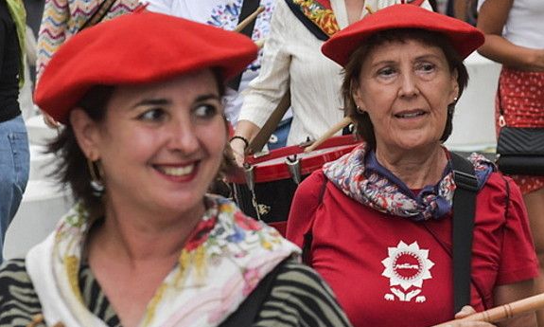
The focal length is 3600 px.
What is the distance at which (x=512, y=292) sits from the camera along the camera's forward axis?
8523 mm

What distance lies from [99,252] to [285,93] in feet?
26.7

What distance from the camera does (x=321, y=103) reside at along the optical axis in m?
13.9

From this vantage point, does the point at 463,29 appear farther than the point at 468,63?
No

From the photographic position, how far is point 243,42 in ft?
19.3

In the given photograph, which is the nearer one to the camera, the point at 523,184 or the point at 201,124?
the point at 201,124

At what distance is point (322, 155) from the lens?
1266 cm

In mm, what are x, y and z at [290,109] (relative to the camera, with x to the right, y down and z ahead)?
(78, -223, 14882)

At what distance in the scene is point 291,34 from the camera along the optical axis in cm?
1400

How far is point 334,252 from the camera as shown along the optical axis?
853cm

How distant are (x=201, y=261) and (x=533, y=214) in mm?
8947

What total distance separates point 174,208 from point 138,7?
11.7 m

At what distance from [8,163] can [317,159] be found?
112 inches

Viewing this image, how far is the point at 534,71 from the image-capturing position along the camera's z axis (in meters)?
14.8

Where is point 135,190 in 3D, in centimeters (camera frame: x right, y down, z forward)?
(-22, 5, 591)

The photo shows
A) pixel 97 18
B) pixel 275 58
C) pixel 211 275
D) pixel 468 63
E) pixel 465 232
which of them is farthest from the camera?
pixel 468 63

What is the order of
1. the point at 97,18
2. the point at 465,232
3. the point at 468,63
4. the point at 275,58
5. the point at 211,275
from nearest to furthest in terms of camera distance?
the point at 211,275, the point at 465,232, the point at 275,58, the point at 97,18, the point at 468,63

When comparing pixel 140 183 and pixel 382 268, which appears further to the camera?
pixel 382 268

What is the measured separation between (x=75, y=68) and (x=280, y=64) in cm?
827

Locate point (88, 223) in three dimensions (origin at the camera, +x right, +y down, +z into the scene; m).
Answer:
(-0.31, 0.10, 6.13)

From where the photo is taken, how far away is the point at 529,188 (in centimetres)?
1465

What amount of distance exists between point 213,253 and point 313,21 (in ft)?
26.4

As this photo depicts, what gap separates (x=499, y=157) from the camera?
14.8m
